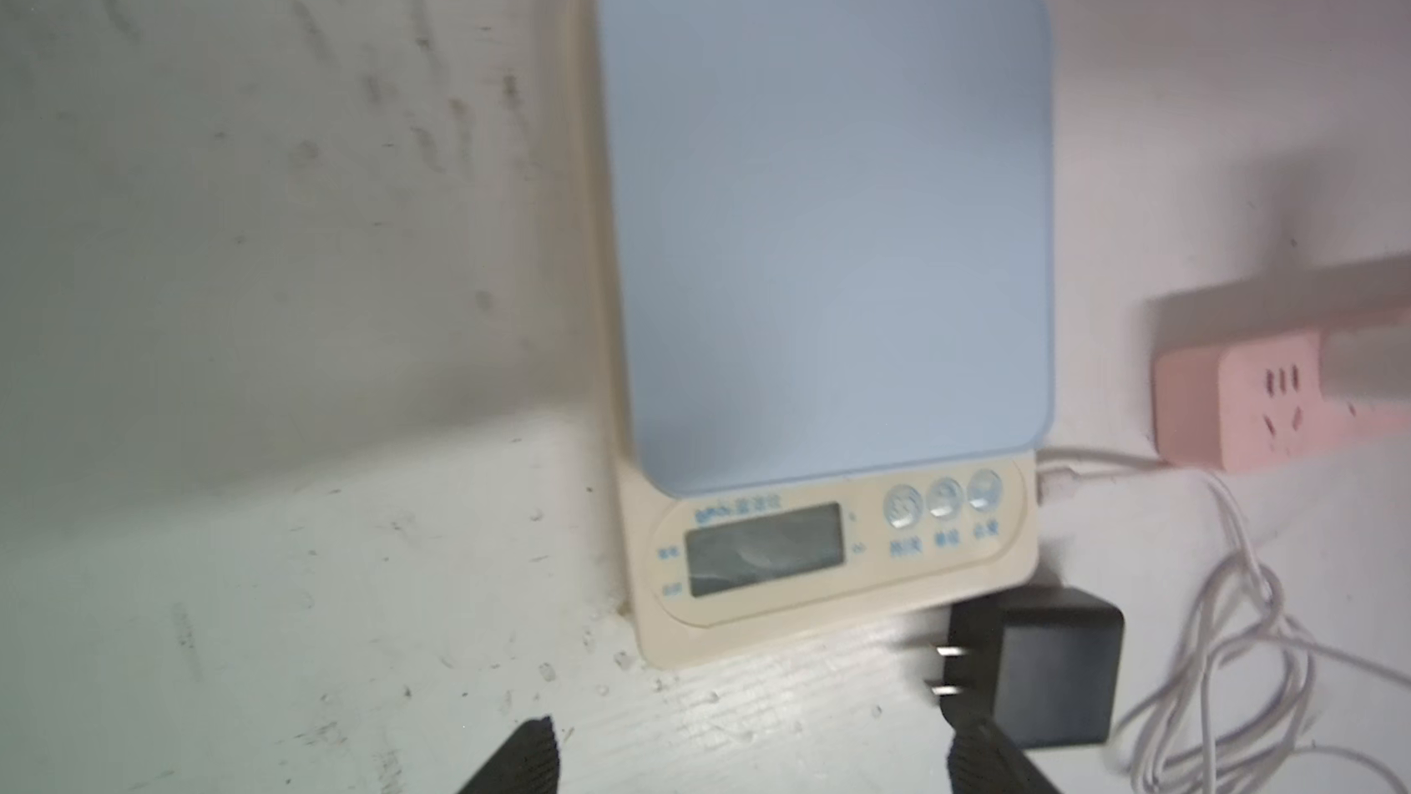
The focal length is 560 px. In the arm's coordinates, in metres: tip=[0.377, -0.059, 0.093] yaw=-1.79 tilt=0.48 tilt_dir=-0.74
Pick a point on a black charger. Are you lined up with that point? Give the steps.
Black charger: at (1033, 638)
Spot straight below the gripper: (701, 603)
Offset right in the image ~ 0.108 m
Offset up in the image ~ -0.019 m
Image right, in the arm's axes = (cos(yaw), sin(yaw)) = (cos(-1.79), sin(-1.79)) = (-0.217, -0.976)
Image up, in the arm's axes = (-sin(yaw), cos(yaw)) = (0.976, -0.217)
Move = offset right * image right + offset up * image up = 0.108 * (-0.217, -0.976) + (-0.019) * (0.976, -0.217) = (-0.042, -0.101) m
New position = tip + move = (0.377, -0.059) + (-0.042, -0.101) = (0.335, -0.160) m
Length of the move = sqrt((-0.042)**2 + (-0.101)**2) = 0.109 m
Lined up (within 0.02 m)? 0.109 >= 0.02, so no
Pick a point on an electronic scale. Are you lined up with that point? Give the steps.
Electronic scale: at (816, 98)
Spot straight below the gripper: (701, 603)
Offset right in the image ~ 0.027 m
Offset up in the image ~ 0.125 m
Image right, in the arm's axes = (cos(yaw), sin(yaw)) = (cos(-1.79), sin(-1.79)) = (-0.217, -0.976)
Image up, in the arm's axes = (-sin(yaw), cos(yaw)) = (0.976, -0.217)
Move = offset right * image right + offset up * image up = 0.027 * (-0.217, -0.976) + 0.125 * (0.976, -0.217) = (0.116, -0.053) m
New position = tip + move = (0.377, -0.059) + (0.116, -0.053) = (0.493, -0.112) m
Length of the move = sqrt(0.116**2 + (-0.053)**2) = 0.128 m
Lined up (within 0.02 m)? 0.128 >= 0.02, so no
